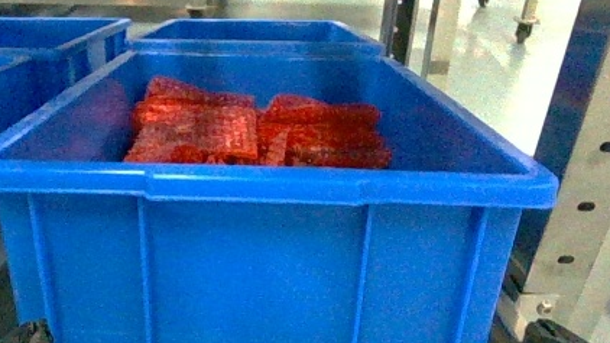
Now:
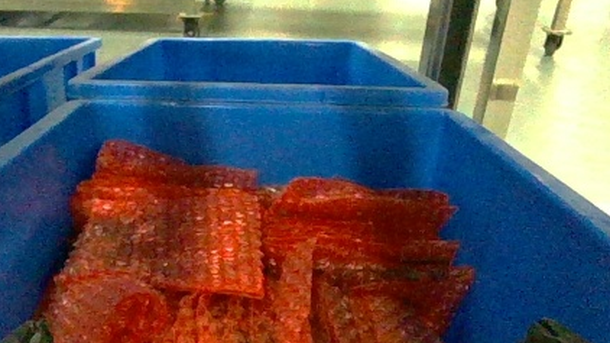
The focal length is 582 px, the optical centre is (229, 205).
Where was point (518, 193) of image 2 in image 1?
[410, 94]
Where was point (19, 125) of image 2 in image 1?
[81, 76]
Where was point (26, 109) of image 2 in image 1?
[86, 65]
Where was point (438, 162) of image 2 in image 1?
[377, 92]
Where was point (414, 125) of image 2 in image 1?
[361, 67]
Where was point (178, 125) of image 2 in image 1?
[200, 68]
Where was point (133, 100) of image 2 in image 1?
[170, 51]
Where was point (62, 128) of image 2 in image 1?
[127, 65]
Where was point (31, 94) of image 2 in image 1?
[89, 54]
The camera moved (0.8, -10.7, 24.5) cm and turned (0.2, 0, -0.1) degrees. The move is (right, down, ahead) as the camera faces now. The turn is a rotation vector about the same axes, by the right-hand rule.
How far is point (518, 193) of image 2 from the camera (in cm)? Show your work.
Same point in image 1: (410, 94)
Lens distortion: small
Corrected for the turn = (410, 94) rotated by (-0.2, 0, 0.1) degrees = (410, 96)
Parallax in x = 410 - 518 = -108 px
Pixels from centre = 410 - 229 = 181 px
Depth = (focal length * move right - pixels from centre * move ahead) / parallax = (582 * 0.8 - 181 * 24.5) / (-108) = (465.6 - 4434.5) / (-108) = -3968.9 / (-108) = 36.7 cm
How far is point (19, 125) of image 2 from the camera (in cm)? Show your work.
Same point in image 1: (81, 76)
Lens distortion: small
Corrected for the turn = (81, 76) rotated by (-0.2, 0, 0.1) degrees = (81, 78)
Parallax in x = 81 - 19 = 62 px
Pixels from centre = 81 - 229 = -148 px
Depth = (focal length * move right - pixels from centre * move ahead) / parallax = (582 * 0.8 - (-148) * 24.5) / 62 = (465.6 - (-3626)) / 62 = 4091.6 / 62 = 66.0 cm
